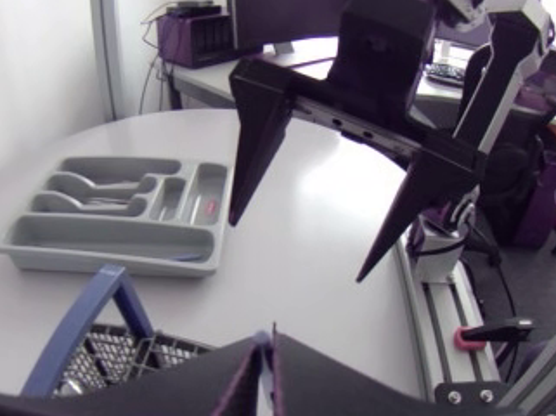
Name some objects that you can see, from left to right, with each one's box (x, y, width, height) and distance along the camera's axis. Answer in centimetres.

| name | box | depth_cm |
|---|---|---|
| blue-handled black basket | [21, 265, 190, 132] | 29.7 |
| dark purple box | [156, 14, 106, 55] | 128.1 |
| computer keyboard | [424, 62, 40, 26] | 143.4 |

